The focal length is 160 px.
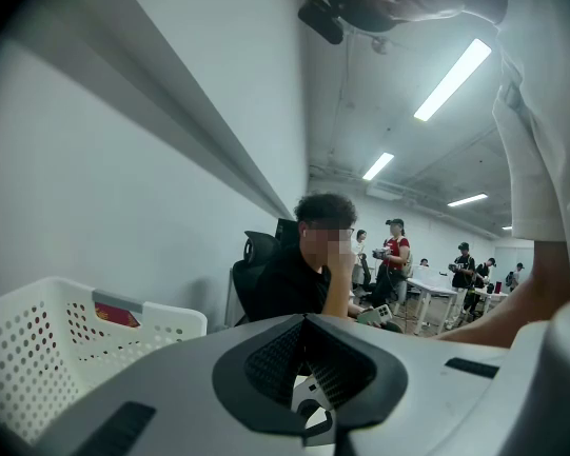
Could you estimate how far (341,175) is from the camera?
4573 mm

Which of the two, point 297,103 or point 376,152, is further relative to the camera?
point 376,152

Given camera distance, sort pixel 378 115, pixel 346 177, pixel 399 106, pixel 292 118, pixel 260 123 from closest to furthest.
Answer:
pixel 260 123, pixel 292 118, pixel 399 106, pixel 378 115, pixel 346 177

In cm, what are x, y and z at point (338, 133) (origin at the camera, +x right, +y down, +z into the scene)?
(111.2, -207.5, 303.3)

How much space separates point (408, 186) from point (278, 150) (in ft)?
15.495

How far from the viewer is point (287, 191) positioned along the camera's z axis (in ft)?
6.891

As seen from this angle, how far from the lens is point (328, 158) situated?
158.18 inches

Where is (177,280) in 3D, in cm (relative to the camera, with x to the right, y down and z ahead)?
(-51.6, 24.4, 67.9)

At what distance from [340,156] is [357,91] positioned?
78.68 inches

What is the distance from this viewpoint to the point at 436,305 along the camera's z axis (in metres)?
2.798

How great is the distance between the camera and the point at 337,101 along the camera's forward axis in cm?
215.7

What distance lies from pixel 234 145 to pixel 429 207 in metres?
6.041

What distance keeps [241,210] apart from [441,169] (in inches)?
186.26

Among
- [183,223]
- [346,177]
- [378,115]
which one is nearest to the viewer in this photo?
[183,223]

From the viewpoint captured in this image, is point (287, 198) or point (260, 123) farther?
point (287, 198)

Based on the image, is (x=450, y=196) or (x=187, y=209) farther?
(x=450, y=196)

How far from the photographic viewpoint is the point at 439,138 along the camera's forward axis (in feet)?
6.634

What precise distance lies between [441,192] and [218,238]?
6246 millimetres

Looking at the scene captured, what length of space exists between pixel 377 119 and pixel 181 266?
351.8cm

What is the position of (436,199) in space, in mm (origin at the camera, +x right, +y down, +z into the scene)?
(4900, -987, 3798)

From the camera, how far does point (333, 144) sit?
347.6cm

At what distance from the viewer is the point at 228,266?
1.192m

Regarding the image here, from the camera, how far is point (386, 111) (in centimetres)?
207.6
